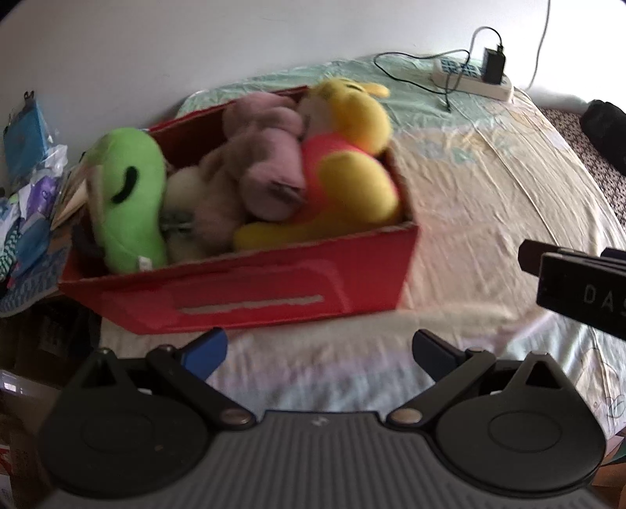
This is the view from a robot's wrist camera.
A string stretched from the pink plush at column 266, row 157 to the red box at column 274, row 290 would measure 0.09 m.
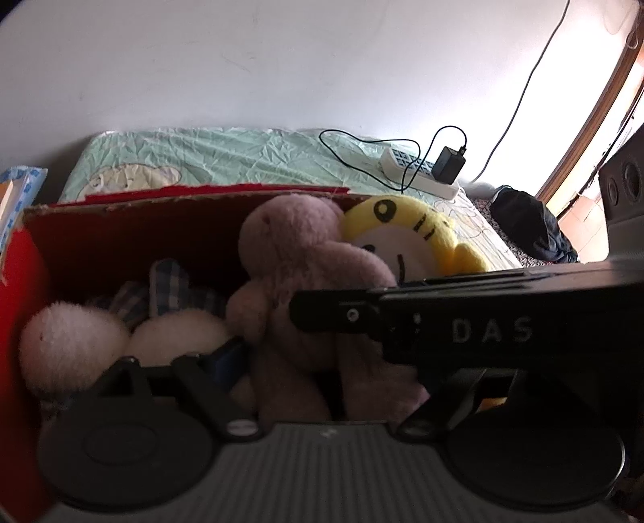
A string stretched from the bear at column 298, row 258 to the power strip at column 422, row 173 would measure 0.48 m.
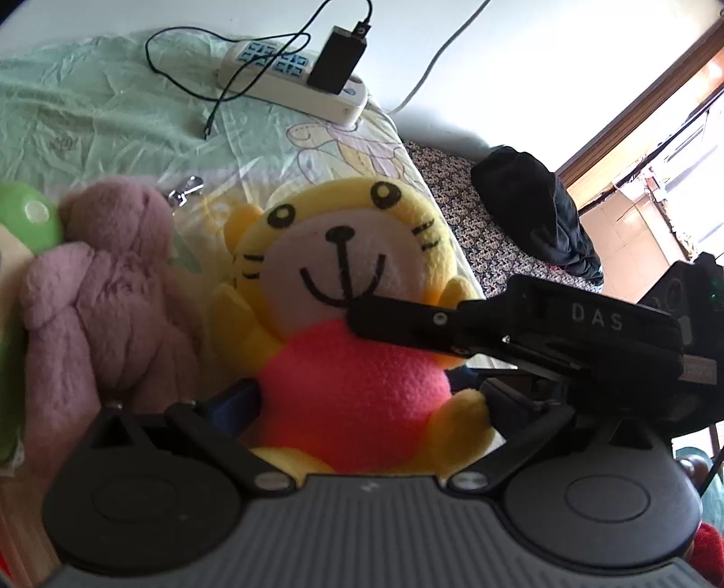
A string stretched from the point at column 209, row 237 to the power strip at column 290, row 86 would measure 0.20 m.
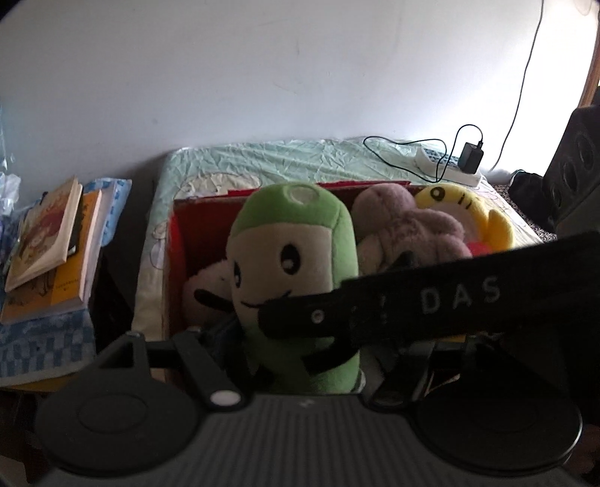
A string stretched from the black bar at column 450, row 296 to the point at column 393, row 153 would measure 0.65 m.
